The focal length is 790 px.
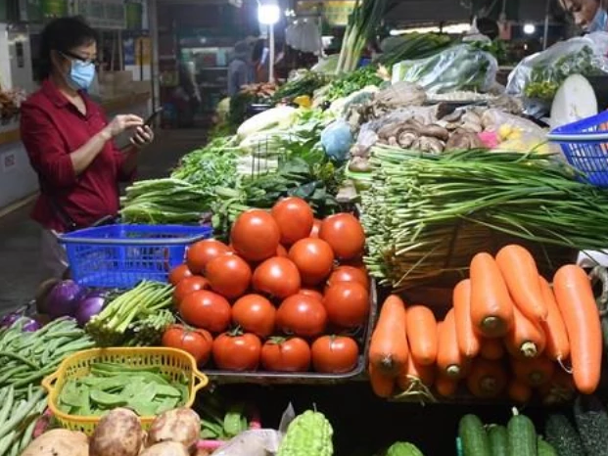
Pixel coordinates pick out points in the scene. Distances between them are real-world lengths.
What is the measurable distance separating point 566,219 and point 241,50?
18.9 m

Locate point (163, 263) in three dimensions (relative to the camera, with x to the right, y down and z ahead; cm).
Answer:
(-51, 13, 284)

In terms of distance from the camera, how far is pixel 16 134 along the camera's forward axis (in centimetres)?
1175

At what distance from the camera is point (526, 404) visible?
2306mm

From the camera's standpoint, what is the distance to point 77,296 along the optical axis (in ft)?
9.75

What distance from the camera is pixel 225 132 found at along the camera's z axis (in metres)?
8.55

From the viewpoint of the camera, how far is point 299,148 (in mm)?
4044

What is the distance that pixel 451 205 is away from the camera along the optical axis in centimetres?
242

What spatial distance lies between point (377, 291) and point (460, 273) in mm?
337

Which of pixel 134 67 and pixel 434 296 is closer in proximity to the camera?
pixel 434 296

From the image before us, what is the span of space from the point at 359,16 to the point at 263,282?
666cm

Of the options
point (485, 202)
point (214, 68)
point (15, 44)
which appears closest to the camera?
point (485, 202)

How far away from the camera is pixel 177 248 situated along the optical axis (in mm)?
2842

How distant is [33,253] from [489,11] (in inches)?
559

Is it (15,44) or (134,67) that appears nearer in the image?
(15,44)

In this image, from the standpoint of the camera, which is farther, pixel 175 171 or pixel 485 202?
pixel 175 171

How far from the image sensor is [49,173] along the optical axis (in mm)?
4413

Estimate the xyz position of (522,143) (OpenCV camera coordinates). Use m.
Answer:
(0.90, -0.35, 3.41)

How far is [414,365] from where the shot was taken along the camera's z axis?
7.14 feet

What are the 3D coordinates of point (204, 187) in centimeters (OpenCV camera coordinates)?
(-46, -18, 359)

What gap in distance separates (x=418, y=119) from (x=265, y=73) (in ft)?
40.8

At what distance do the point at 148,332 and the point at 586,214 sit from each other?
1.38 metres

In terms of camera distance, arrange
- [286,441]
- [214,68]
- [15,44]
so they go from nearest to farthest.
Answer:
[286,441] → [15,44] → [214,68]
